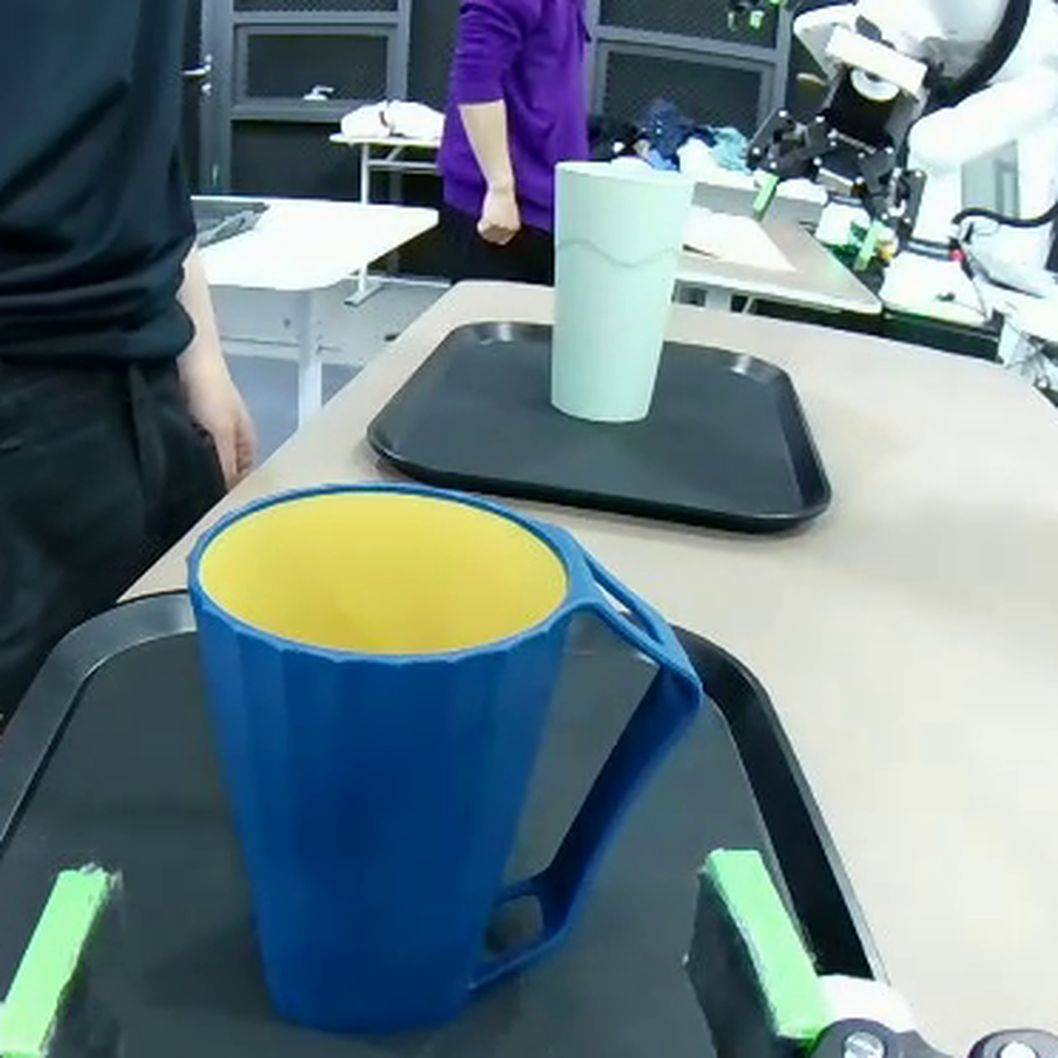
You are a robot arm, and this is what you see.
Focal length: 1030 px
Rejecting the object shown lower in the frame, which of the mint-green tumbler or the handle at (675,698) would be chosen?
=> The mint-green tumbler
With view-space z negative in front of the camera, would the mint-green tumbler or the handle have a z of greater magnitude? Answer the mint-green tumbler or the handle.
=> The mint-green tumbler
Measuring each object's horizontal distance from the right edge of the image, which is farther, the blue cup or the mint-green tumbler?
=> The blue cup
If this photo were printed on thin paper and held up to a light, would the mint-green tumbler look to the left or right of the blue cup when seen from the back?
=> Left
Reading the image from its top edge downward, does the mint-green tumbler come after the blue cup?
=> No
